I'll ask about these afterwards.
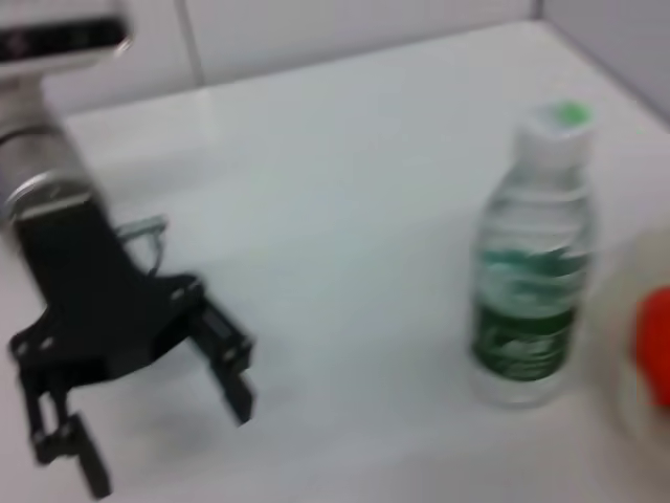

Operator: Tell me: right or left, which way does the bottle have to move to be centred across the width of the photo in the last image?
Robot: left
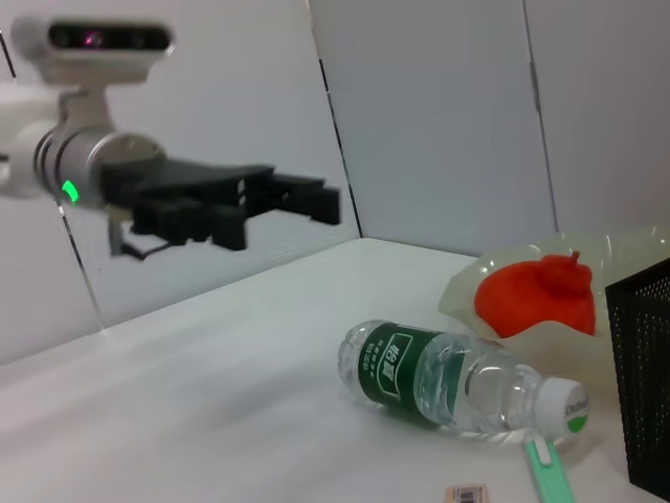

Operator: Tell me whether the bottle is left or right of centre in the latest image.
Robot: right
